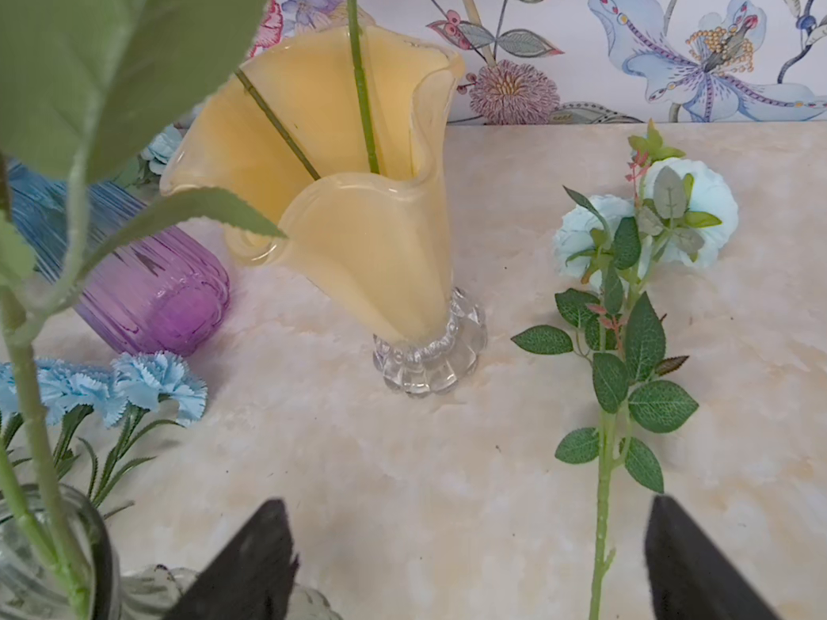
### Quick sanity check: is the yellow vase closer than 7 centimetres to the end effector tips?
Nope

